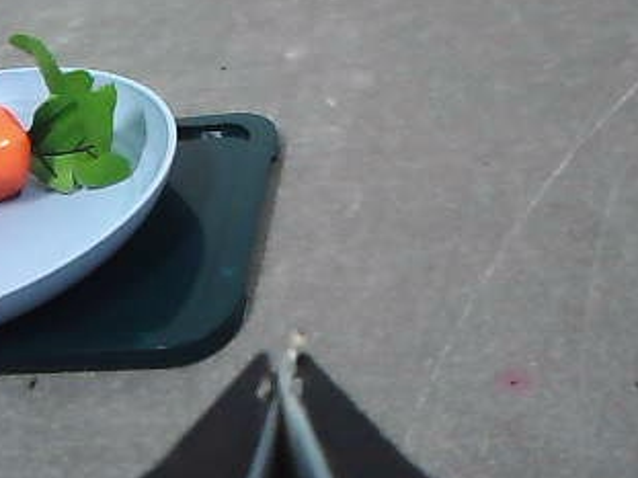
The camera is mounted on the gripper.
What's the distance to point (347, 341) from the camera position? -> 31.2 cm
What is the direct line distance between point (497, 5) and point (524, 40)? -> 4.9 cm
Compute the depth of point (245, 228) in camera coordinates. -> 36.2 cm
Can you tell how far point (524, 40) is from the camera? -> 48.3 cm
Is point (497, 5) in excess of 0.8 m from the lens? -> no
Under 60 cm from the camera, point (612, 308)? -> yes
